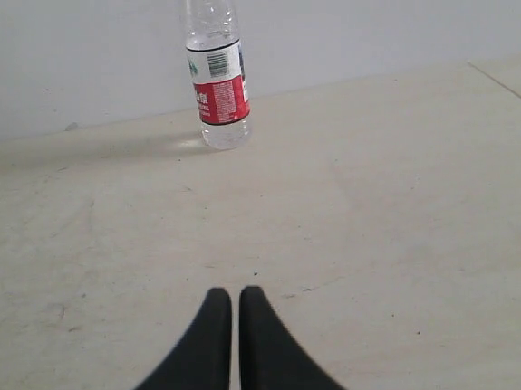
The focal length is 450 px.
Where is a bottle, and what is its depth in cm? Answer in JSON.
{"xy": [212, 29], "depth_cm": 48.6}
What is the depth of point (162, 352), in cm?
32.7
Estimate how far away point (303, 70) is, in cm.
66.3
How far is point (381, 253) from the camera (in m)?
0.373
